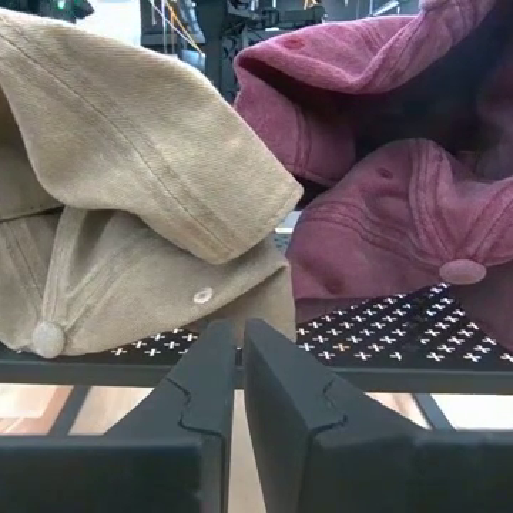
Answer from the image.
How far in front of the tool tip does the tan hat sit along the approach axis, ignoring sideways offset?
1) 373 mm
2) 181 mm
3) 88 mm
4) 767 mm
3) 88 mm
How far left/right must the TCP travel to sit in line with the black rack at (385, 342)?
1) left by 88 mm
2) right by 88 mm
2) right by 88 mm
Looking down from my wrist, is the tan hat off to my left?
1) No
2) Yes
2) Yes
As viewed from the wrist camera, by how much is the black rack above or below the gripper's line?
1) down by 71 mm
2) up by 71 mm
1) down by 71 mm
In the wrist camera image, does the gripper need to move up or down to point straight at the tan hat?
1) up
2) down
1) up
